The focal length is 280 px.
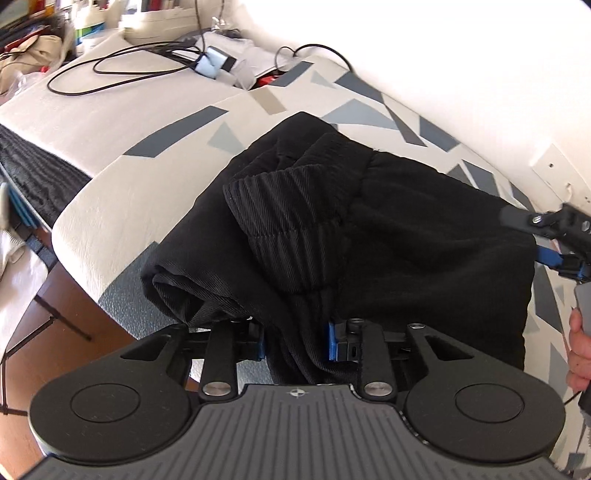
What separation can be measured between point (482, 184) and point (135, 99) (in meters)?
0.61

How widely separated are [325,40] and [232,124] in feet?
1.33

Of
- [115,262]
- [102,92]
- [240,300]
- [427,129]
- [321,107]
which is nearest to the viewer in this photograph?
[240,300]

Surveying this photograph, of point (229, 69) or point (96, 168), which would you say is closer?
point (96, 168)

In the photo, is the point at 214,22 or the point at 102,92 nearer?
the point at 102,92

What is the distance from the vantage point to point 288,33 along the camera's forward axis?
52.1 centimetres

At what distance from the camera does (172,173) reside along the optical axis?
0.785 ft

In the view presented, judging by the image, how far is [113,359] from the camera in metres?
0.06

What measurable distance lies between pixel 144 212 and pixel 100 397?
0.634 feet

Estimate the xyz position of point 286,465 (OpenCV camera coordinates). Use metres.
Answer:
(-0.002, 0.040, 0.039)

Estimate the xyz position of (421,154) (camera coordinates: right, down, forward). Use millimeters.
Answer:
(214, -157, 418)

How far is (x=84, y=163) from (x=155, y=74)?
0.22 m

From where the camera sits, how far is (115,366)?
61mm

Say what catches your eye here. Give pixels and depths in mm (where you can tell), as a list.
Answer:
- ribbed waistband [288, 207]: 121 mm
- black garment [369, 229]

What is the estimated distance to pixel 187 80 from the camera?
35.3 centimetres

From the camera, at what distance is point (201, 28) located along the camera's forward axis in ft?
1.71

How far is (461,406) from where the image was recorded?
1.89 inches

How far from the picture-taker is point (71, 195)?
21.5 centimetres
